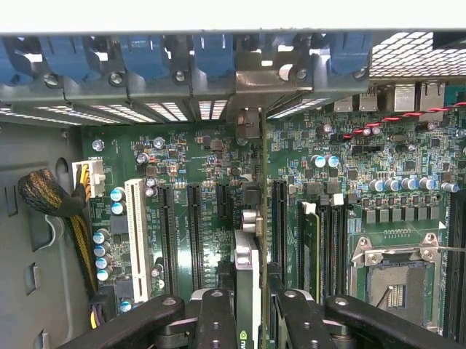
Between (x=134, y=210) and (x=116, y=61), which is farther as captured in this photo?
(x=134, y=210)

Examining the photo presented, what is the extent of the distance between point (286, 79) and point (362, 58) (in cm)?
2.4

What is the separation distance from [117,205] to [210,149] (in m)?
0.076

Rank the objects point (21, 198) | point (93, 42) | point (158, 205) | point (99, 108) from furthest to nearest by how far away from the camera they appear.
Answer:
point (158, 205) > point (21, 198) > point (99, 108) > point (93, 42)

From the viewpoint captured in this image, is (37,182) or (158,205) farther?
(158,205)

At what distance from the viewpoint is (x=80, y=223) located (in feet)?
0.620

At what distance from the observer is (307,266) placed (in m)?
0.207

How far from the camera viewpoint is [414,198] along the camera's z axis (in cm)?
22.1

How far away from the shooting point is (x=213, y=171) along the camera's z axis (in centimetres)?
20.8

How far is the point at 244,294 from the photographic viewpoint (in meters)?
0.133

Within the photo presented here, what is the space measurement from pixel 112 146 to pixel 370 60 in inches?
6.60

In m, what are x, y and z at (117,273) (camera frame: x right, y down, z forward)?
(-0.084, 0.070, 0.209)

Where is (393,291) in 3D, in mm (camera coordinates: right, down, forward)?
(130, 92, 228)

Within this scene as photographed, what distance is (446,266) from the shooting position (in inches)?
9.15

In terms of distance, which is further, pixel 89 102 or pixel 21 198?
pixel 21 198

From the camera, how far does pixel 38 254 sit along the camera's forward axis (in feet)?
0.509

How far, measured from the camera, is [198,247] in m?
0.212

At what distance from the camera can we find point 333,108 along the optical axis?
0.196 metres

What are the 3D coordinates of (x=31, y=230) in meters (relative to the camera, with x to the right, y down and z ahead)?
(-0.106, 0.028, 0.149)

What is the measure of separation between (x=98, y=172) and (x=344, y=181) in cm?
17.6

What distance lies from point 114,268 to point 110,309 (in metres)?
0.028

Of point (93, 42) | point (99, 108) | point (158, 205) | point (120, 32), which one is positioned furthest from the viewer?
point (158, 205)

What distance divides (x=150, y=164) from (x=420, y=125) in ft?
0.663
